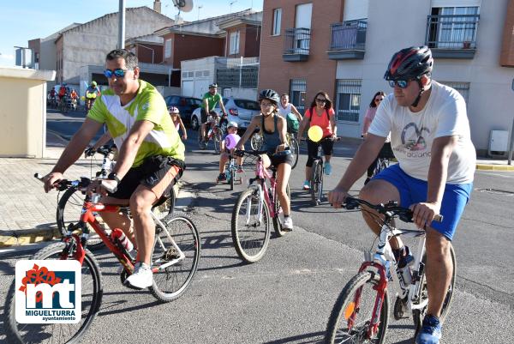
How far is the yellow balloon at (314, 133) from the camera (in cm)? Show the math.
Endpoints: (315, 125), (315, 142)
Physical span ≈ 29.8 cm
Span in the image = 142 - 125 = 17 px
Focal length ≈ 510 px
Depth = focal length * physical span / span in the image = 510 * 29.8 / 17 = 894.0 cm
